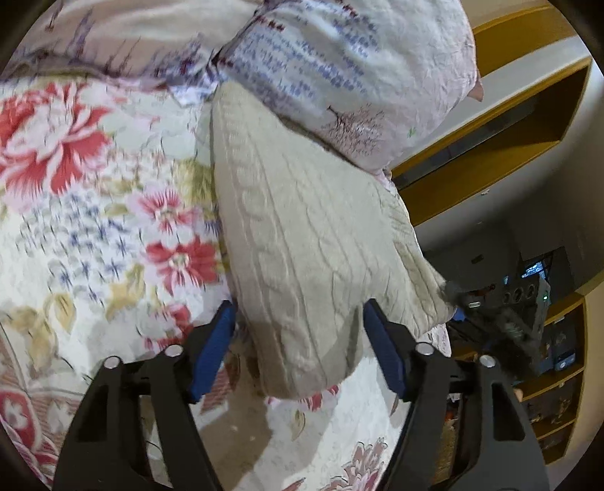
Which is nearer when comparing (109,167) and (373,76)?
(109,167)

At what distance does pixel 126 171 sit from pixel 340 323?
14.6 cm

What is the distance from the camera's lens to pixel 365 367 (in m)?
0.177

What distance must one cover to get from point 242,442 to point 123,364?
72 mm

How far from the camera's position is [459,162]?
4.064 ft

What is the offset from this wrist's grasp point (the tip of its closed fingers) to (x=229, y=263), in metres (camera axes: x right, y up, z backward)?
(-0.042, 0.025, -0.003)

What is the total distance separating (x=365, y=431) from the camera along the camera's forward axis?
14.2 cm

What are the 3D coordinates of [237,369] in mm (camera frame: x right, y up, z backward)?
(-33, -64, -107)

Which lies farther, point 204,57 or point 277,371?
point 204,57

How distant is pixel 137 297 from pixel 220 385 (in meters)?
0.058

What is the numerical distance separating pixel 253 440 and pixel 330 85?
13.11 inches

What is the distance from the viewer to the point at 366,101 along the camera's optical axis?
0.851 feet

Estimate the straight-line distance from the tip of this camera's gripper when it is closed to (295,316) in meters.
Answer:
0.031

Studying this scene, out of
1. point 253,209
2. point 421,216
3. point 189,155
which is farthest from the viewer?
point 421,216

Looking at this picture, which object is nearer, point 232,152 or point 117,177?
point 117,177

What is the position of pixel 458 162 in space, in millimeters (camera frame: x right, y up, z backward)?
(1082, 576, -1244)

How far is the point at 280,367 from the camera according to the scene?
0.092m

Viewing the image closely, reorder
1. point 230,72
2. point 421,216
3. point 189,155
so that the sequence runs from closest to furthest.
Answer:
1. point 189,155
2. point 230,72
3. point 421,216

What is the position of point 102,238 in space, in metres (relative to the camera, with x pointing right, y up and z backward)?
(-0.095, 0.004, -0.082)

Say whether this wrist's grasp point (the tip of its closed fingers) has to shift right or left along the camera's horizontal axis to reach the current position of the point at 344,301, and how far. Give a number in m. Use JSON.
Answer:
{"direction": "right", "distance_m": 0.023}

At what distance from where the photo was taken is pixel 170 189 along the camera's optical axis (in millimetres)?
122

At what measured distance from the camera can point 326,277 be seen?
0.114 m

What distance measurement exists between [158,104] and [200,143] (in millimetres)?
55

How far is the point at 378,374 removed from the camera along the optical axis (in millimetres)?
185

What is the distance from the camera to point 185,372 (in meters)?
0.065

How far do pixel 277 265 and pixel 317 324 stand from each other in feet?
0.109

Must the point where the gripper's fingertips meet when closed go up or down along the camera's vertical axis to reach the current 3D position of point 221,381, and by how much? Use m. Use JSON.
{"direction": "down", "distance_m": 0.032}
